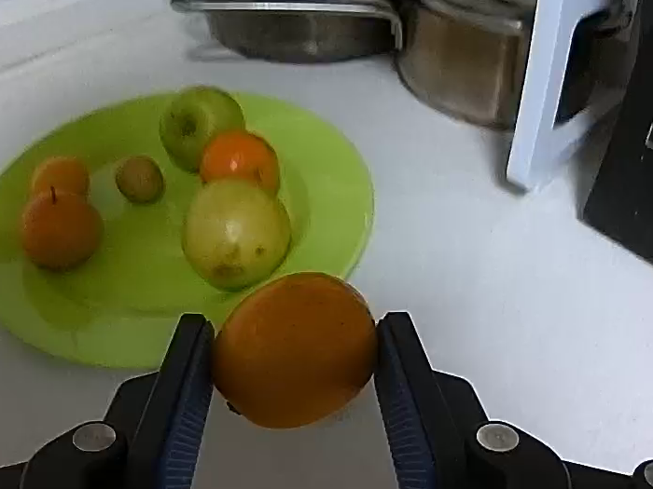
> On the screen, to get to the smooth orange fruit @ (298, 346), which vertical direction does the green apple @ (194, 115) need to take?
down
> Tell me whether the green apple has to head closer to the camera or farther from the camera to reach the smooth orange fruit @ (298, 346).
closer
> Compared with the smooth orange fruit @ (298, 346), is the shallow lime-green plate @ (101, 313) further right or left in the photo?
left
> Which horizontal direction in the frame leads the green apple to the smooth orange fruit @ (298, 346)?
right
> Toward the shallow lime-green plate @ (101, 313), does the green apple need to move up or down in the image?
down
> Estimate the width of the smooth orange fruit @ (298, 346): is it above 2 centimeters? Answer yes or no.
Yes.
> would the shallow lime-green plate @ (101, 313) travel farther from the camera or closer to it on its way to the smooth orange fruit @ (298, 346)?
closer
